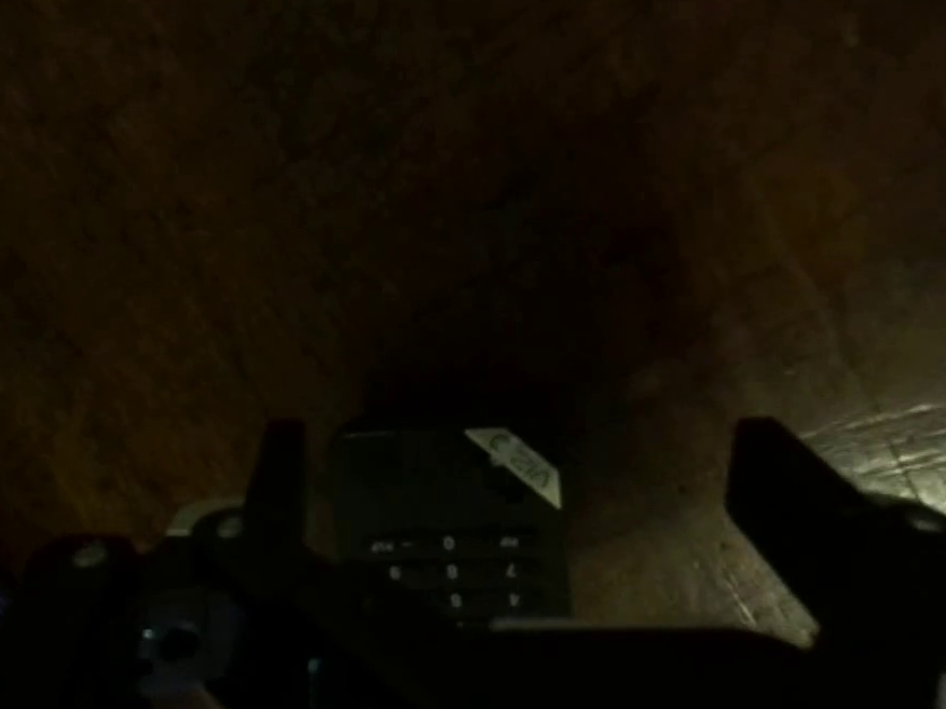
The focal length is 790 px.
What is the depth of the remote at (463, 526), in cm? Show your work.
Actual span ≈ 5.3 cm
Endpoints: (333, 531), (561, 524)
Apparent span = √((561 - 333)² + (531 - 524)²) = 228 px
Distance from the camera = focal length · actual span / apparent span = 790 · 5.3 / 228 = 18.4 cm
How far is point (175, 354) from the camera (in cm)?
21.6
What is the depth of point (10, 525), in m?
0.239
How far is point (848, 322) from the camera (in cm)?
18.2
